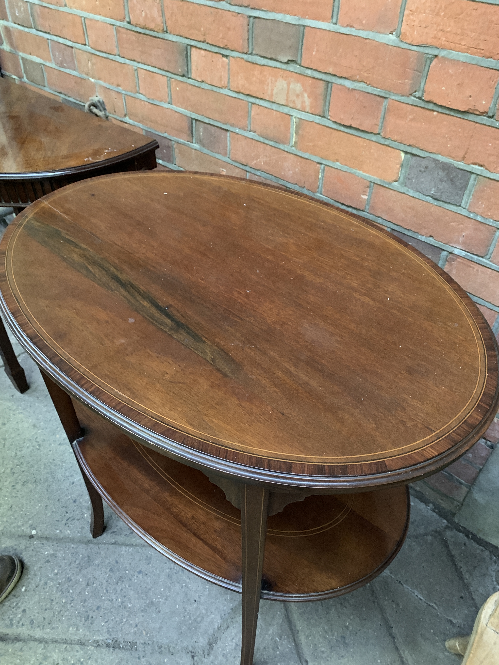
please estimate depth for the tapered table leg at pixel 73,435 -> Roughly 112.6 centimetres
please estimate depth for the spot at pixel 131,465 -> Roughly 111.1 centimetres
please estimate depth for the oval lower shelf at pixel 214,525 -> Roughly 102.3 centimetres
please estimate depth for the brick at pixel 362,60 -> Roughly 109.5 centimetres
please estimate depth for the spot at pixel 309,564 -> Roughly 98.5 centimetres
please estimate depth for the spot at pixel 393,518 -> Roughly 106.1 centimetres
